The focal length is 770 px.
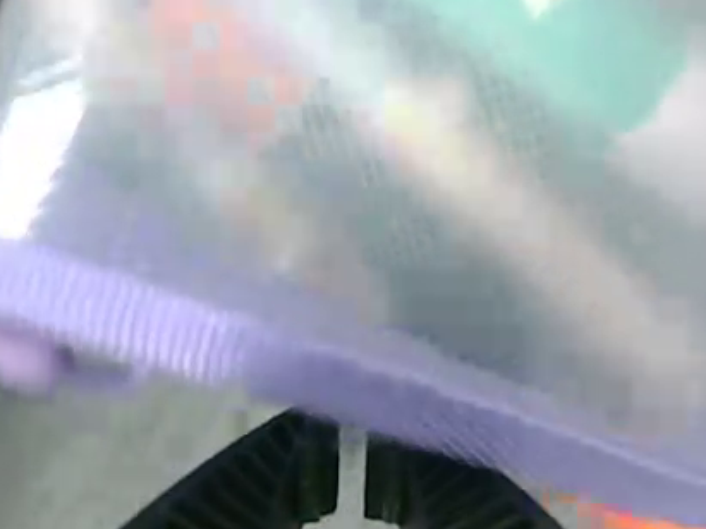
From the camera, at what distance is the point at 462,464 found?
11.3 cm

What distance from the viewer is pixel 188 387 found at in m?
0.15

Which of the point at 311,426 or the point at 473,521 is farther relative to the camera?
the point at 311,426

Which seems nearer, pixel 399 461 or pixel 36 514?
pixel 399 461

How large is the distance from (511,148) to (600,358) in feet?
0.14

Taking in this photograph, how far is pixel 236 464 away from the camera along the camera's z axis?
11.0 cm

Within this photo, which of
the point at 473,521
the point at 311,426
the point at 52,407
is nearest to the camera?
the point at 473,521

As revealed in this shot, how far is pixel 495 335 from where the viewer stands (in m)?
0.14

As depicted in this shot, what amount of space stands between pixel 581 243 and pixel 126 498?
10.2cm

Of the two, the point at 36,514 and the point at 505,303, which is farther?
the point at 36,514

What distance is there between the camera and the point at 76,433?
15.3 centimetres

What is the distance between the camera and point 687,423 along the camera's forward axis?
13.9 centimetres

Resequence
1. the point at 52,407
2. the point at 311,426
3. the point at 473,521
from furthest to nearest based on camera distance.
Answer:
the point at 52,407, the point at 311,426, the point at 473,521

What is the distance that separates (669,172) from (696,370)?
1.45 inches

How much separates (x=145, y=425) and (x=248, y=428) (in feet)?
0.07

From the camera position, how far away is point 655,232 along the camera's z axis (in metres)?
0.13

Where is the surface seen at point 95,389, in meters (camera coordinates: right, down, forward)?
(-0.049, 0.024, 0.150)

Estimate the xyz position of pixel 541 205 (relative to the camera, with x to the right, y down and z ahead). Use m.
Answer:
(0.032, -0.010, 0.132)

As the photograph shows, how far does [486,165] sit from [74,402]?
0.09 metres

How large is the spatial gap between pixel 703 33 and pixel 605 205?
0.100 ft

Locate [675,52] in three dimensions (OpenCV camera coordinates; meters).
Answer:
(0.052, -0.034, 0.123)

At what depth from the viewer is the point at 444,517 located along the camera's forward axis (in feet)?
0.33

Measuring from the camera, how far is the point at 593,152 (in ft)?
0.42
